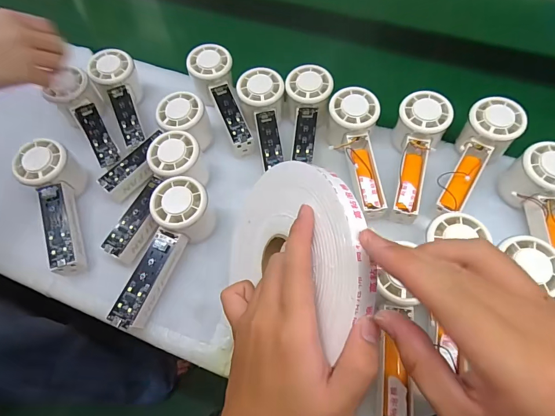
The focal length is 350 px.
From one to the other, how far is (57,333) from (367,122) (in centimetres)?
65.8

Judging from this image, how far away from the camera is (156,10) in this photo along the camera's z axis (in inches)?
79.72

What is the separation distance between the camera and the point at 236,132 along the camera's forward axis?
42.8 cm

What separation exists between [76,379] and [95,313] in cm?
47.9

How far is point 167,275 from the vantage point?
358 millimetres

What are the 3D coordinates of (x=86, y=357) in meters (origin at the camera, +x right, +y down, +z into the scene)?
(-0.396, 0.311, 0.725)

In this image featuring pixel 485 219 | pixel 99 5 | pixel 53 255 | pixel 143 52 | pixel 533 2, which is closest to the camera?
pixel 53 255

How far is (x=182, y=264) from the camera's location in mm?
371

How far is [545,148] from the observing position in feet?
1.192

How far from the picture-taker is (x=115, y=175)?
40.3 centimetres

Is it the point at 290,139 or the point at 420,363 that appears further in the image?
the point at 290,139

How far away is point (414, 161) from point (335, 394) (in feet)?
0.937

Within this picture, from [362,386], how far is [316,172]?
12.9 centimetres

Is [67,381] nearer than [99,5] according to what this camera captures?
Yes

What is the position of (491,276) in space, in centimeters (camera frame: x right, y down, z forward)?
(10.1, 3.2, 16.4)

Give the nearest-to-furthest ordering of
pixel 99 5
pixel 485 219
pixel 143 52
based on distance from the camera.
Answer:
pixel 485 219, pixel 99 5, pixel 143 52

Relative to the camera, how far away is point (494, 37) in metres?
0.711

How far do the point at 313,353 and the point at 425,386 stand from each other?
59mm

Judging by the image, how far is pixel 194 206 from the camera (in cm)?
34.7

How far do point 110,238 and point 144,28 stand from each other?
2125 millimetres

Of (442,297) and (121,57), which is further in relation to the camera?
(121,57)

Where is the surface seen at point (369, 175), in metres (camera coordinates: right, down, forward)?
(0.104, -0.037, 0.392)

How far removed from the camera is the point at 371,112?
15.72 inches
